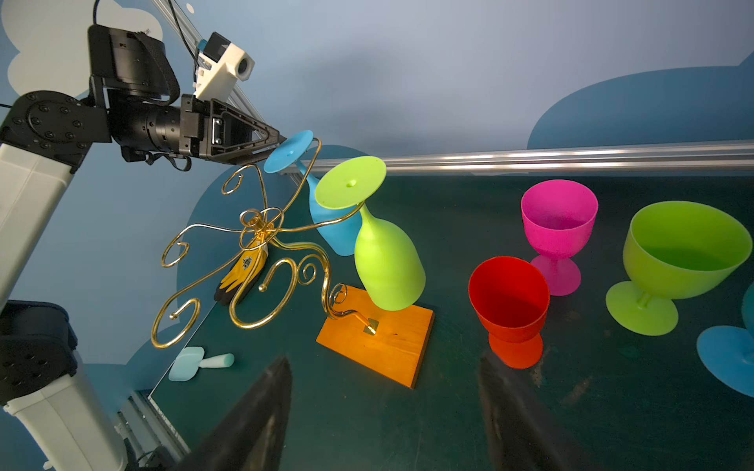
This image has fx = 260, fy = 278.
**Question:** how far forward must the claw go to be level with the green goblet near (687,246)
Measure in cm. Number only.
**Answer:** 18.8

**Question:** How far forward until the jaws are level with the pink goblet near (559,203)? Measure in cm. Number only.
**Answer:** 28.3

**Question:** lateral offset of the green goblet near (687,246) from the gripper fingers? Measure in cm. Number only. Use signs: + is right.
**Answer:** 35.3

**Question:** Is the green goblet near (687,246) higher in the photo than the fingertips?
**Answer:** yes

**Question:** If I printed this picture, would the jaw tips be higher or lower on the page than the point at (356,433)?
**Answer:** higher

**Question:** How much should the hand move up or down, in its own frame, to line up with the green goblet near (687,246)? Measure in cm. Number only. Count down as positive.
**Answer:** 7.7

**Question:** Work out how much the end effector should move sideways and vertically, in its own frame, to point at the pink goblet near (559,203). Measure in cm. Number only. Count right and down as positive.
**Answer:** 26.1, 6.8

